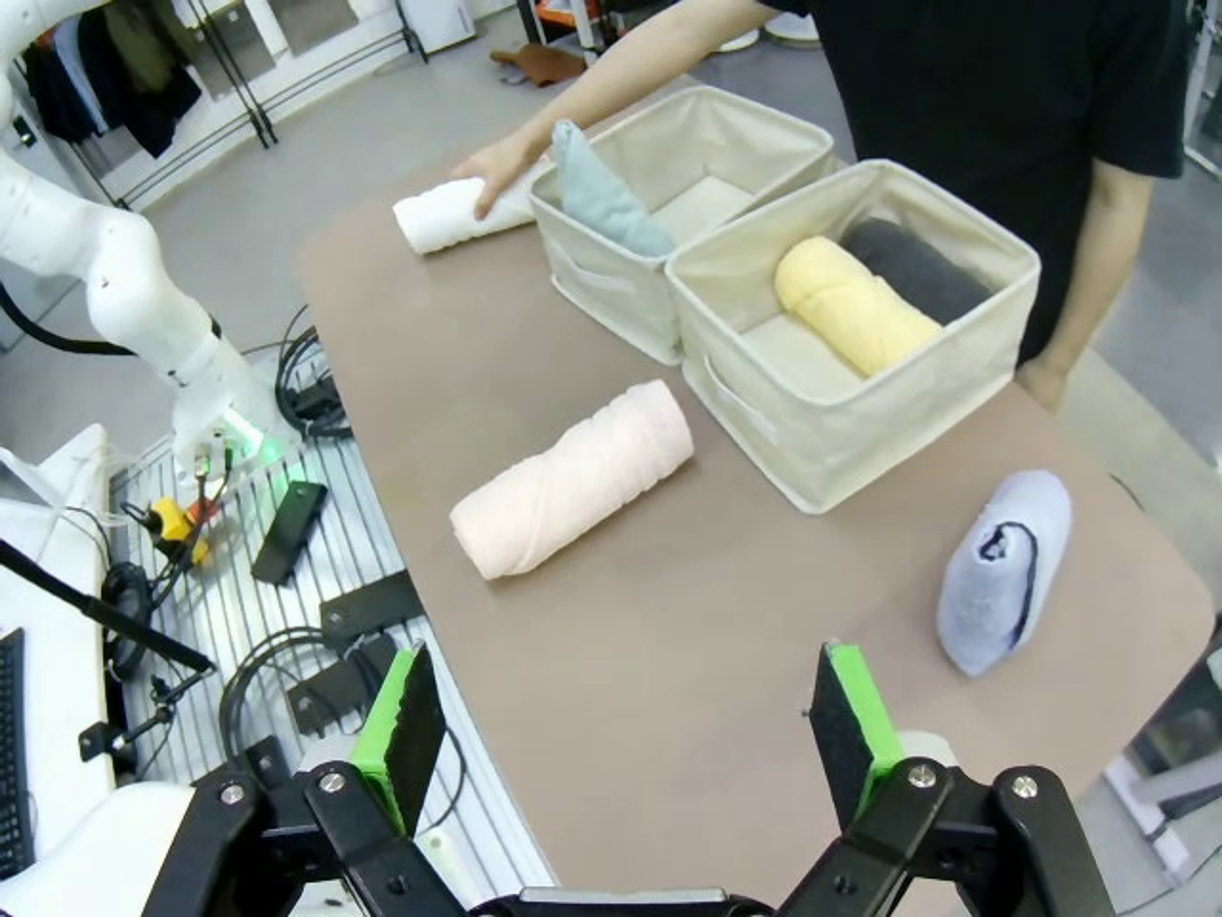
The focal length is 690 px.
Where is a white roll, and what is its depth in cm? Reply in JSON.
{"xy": [541, 505], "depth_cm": 56.4}
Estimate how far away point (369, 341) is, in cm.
82.4
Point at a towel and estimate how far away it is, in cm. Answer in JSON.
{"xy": [1003, 568], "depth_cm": 34.3}
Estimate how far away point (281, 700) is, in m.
0.740
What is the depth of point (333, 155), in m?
3.047
